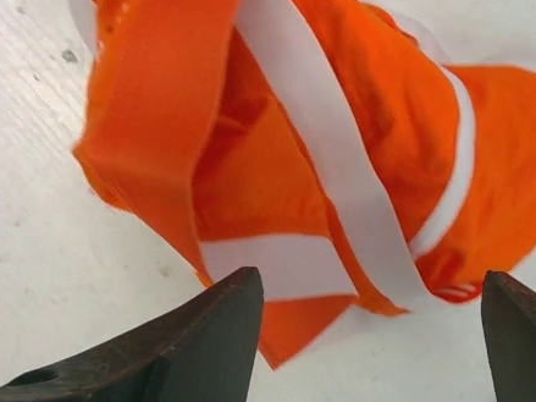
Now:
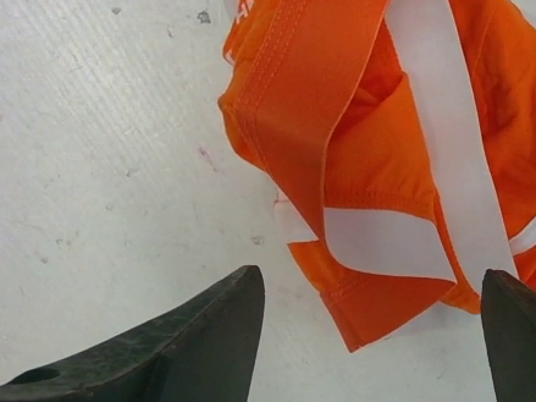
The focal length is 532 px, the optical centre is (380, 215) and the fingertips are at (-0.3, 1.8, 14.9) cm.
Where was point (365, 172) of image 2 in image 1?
[247, 200]
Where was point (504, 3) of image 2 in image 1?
[364, 11]
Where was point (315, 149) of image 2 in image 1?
[179, 189]
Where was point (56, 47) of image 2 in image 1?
out of view
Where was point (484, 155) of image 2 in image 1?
[370, 164]
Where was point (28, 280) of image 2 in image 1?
out of view
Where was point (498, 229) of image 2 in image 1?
[396, 234]
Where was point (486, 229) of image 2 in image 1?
[383, 236]
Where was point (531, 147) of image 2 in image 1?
[416, 150]
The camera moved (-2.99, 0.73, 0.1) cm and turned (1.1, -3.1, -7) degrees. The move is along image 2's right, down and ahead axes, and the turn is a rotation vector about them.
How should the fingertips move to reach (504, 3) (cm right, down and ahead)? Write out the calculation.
Match in image 1: (364, 11)
Lens distortion: small
Corrected for the turn = (364, 11) rotated by (-1.1, 3.1, 7) degrees = (417, 24)
Shift in x = 417 - 504 = -87 px
Pixels from centre = 417 - 380 = 37 px
Depth = (focal length × move right - pixels from centre × move ahead) / shift = (532 × (-2.99) - 37 × 0.1) / (-87) = (-1590.68 - 3.7) / (-87) = -1594.38 / (-87) = 18.3 cm
Right of the camera = (x - centre x) × depth / focal length = (504 - 380) × 18.3 / 532 = 4.3 cm
Down from the camera = (y - centre y) × depth / focal length = (3 - 215) × 18.3 / 532 = -7.3 cm
Offset = (right, down, depth) - fingertips = (4.3, -7.3, 18.3) - (-0.3, 1.8, 14.9) = (4.6, -9.1, 3.4) cm
Between the fingers? no
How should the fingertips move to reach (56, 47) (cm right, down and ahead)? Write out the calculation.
Match in image 1: out of view, so can't triangulate
Depth ≈ 19.7 cm
Right of the camera ≈ -12.2 cm
Down from the camera ≈ -6.3 cm
Offset = (right, down, depth) - fingertips = (-12.2, -6.3, 19.7) - (-0.3, 1.8, 14.9) = (-11.9, -8.1, 4.8) cm
Between the fingers? no
